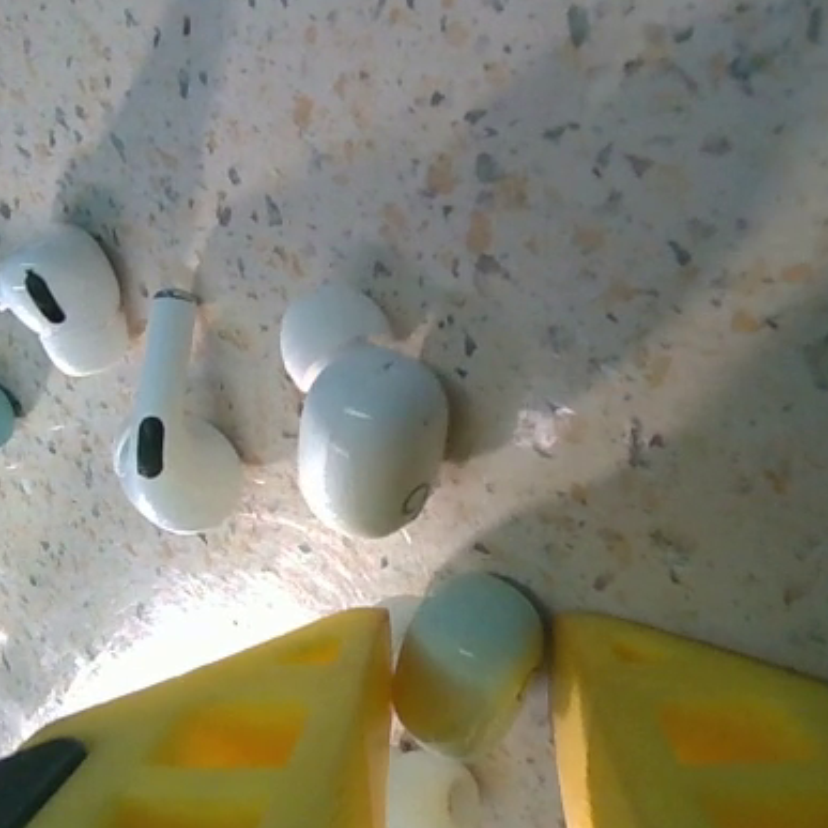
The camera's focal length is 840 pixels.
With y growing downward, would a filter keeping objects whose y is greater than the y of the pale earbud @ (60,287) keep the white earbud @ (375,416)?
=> yes
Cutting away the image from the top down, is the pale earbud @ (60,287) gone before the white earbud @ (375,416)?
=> yes
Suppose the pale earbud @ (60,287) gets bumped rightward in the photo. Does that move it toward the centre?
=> yes
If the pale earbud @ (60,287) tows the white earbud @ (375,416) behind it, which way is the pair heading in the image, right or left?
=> left
